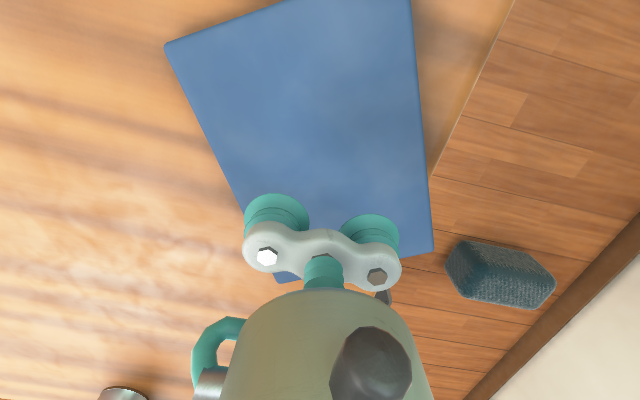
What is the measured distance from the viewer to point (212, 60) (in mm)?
138

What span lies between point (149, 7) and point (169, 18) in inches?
0.42

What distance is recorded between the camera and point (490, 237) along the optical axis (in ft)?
3.894

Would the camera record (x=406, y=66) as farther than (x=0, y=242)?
No

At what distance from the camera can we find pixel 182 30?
144 mm

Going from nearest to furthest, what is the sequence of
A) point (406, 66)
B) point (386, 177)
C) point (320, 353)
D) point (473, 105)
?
point (320, 353), point (406, 66), point (386, 177), point (473, 105)

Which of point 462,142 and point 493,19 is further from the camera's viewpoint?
point 462,142

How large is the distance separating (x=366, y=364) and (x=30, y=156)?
0.255m

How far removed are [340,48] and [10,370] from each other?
48.5 centimetres

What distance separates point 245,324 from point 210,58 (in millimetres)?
134

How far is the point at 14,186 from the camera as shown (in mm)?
189

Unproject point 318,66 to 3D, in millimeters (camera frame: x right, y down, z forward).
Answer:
(-1, -72, 139)

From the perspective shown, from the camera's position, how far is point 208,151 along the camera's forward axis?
0.176 m

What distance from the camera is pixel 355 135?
15.6cm

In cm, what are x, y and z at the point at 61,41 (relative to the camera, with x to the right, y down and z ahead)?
(-14.7, -9.0, 14.7)

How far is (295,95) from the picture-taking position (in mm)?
146

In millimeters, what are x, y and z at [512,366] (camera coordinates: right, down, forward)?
(1141, 987, 1532)

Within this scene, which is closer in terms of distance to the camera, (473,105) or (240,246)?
(240,246)

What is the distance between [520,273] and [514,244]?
0.228 m

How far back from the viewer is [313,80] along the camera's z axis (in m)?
0.142

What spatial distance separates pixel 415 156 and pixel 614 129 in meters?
1.326

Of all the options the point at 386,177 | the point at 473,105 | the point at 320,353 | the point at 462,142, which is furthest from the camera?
the point at 462,142

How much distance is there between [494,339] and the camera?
5.017 ft
